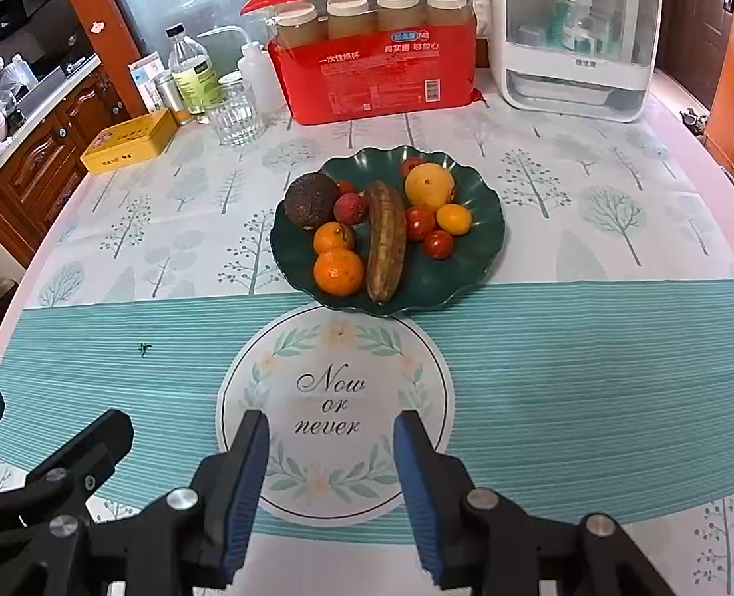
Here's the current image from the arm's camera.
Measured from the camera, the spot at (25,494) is 7 centimetres away.
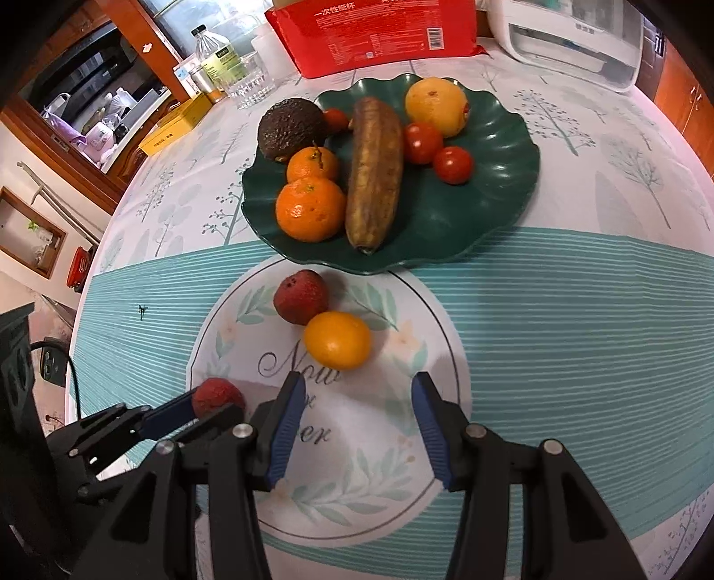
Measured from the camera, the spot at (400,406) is 14 centimetres away.
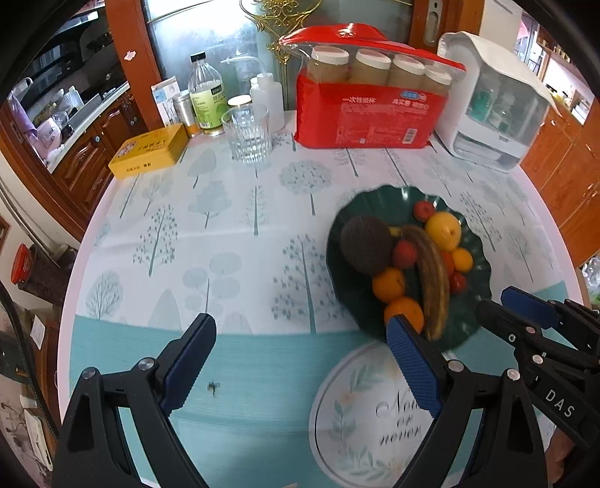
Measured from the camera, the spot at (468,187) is 36 centimetres away.
